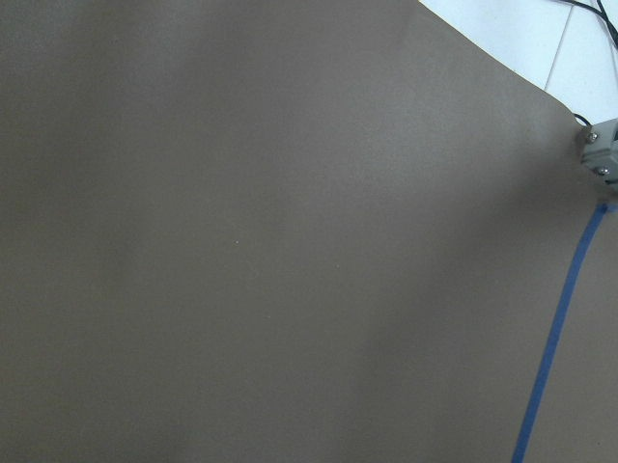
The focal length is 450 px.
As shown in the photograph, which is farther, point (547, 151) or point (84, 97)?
point (547, 151)

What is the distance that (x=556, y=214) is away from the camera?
0.328m

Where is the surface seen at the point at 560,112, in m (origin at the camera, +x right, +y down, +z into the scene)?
(0.188, -0.091, 0.334)

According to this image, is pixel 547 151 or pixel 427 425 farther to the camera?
pixel 547 151

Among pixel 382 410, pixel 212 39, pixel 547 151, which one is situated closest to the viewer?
pixel 212 39

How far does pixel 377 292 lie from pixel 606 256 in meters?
0.201

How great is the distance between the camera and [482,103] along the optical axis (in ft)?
1.017

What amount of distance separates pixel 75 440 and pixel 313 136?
0.201 metres

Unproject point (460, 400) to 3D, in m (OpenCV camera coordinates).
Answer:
(0.098, 0.109, 0.291)

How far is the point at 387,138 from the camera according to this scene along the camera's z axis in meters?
0.283

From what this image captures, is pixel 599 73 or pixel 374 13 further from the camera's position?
pixel 599 73

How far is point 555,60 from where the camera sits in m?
0.485

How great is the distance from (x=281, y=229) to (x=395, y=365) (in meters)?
0.110

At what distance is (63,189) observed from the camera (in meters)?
0.218

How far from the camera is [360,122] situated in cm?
27.7

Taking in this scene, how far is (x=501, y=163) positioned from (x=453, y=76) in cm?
6.9

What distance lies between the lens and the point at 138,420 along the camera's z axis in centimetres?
22.4

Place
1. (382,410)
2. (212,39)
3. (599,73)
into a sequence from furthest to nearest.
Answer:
(599,73) → (382,410) → (212,39)

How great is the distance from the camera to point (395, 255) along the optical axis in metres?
0.280

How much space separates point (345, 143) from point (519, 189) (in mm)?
137

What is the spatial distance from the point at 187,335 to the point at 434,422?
0.540ft

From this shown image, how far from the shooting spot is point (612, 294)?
0.344m

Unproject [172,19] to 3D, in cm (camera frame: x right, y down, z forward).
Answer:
(-7.3, -11.5, 24.1)
